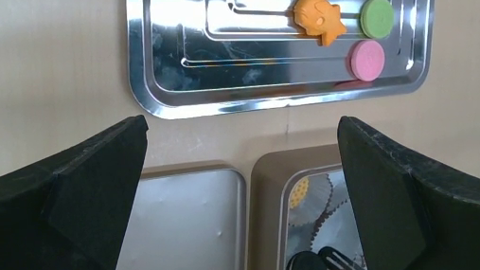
If the gripper pushed the orange fish at (315, 15) sideways away from itself, which way would the orange fish at (315, 15) slide, left or right, from the camera's view?
Answer:
right
Which direction, right or left, would the lid at (181, 257) travel in this view if relocated to the gripper's other side?
Answer:
right
From the viewpoint of someone looking back toward the camera, is the orange fish at (315, 15) left of the lid at (181, 257)?
Answer:
yes
